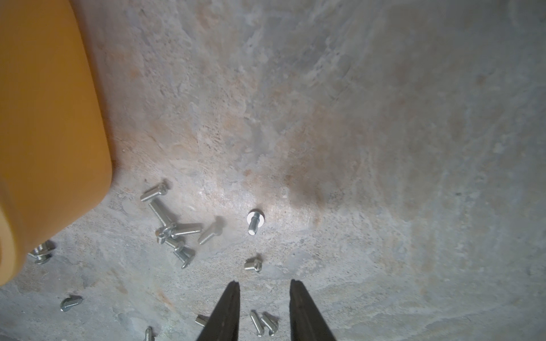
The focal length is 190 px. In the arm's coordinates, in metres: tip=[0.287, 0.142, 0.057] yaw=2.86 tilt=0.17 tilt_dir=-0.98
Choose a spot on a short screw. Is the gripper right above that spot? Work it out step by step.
Short screw: pixel (72, 301)
Where the gripper would land: (274, 232)
Gap right in the image ≈ -0.210 m
Gap up in the image ≈ -0.100 m
Image right, in the arm's axes = (cos(yaw), sin(yaw)) = (cos(2.86), sin(2.86)) = (-0.961, 0.278)
Image up, in the arm's axes = (-sin(yaw), cos(yaw)) = (-0.278, -0.961)
Move = gap right × image right + gap up × image up = -0.210 × (-0.961, 0.278) + (-0.100) × (-0.278, -0.961) = (0.230, 0.038) m
Target = tip + move = (0.287, 0.142) + (0.230, 0.038) = (0.517, 0.180) m
Distance to move = √(0.230² + 0.038²) = 0.233 m
Lined up (within 0.02 m)? 0.233 ≥ 0.02, so no
